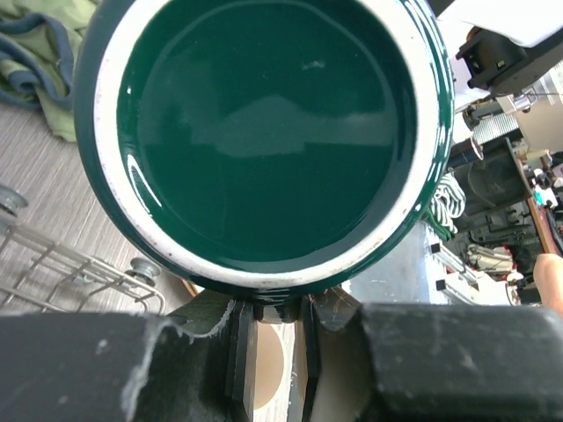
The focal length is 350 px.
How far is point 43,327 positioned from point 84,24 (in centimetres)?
47.1

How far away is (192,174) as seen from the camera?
0.269 ft

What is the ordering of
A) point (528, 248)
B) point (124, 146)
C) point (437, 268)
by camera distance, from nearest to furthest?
1. point (124, 146)
2. point (437, 268)
3. point (528, 248)

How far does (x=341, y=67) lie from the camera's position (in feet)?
0.250

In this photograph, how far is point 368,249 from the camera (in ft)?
0.253

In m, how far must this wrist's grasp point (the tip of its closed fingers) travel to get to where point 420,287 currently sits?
0.828

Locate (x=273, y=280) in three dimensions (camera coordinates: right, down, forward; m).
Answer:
(-0.002, 0.016, 0.081)

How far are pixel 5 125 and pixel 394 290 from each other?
0.739 metres

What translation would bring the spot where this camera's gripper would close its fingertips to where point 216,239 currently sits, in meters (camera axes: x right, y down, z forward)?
(-0.012, -0.012, -0.066)

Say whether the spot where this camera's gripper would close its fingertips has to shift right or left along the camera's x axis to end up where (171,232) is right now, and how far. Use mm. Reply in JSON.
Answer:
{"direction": "left", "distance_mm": 22}

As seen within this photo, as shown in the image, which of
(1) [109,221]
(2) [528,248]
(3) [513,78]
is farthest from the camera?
(2) [528,248]

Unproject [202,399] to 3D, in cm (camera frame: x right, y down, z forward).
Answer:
(-1.2, 2.8, 5.1)

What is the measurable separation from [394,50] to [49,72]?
424 millimetres

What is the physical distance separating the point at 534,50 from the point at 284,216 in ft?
1.530

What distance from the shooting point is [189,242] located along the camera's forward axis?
0.081 metres

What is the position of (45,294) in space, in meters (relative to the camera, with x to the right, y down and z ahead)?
(-0.228, 0.079, 0.328)

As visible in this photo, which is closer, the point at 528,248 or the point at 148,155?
the point at 148,155

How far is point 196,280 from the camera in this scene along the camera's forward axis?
0.274 feet

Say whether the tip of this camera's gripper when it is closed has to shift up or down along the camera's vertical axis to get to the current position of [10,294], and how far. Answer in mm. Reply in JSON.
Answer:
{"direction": "down", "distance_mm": 55}

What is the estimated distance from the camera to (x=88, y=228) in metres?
0.375

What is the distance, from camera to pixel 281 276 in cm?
8.0

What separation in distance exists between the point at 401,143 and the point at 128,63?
0.059 metres

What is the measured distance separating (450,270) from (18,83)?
3.610 feet

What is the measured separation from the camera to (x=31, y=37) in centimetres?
36.4

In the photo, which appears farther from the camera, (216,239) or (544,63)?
(544,63)

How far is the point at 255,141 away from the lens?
0.266 ft
